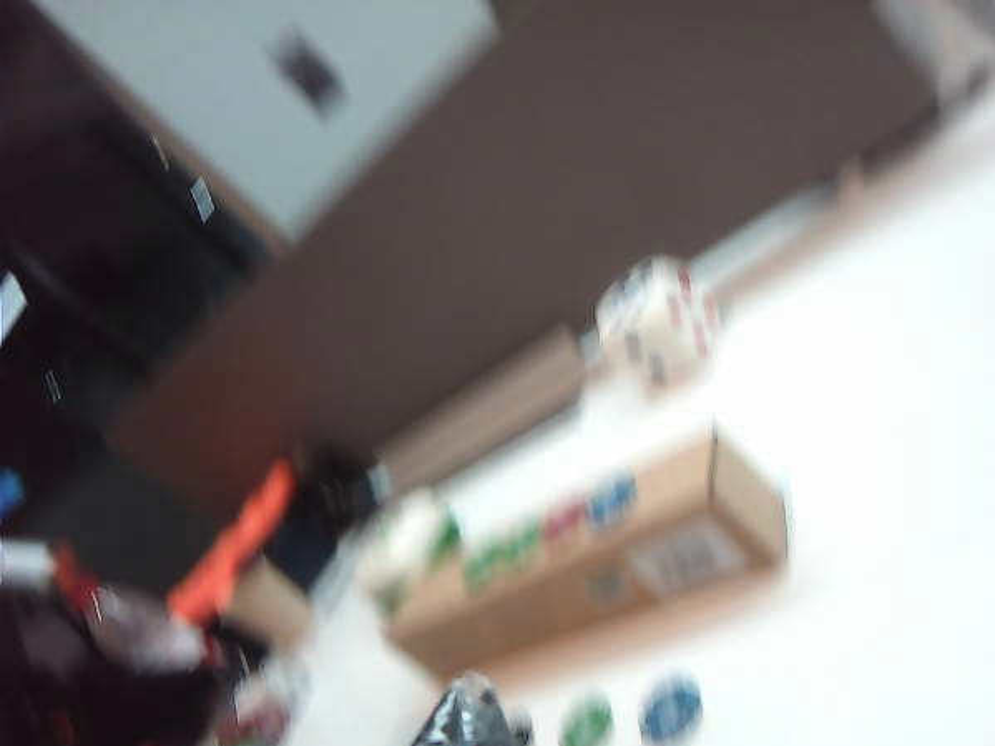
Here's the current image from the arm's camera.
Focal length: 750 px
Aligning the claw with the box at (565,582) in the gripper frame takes 1.8 cm right and 25.3 cm down.
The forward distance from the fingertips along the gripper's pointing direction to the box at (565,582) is 26.9 cm.
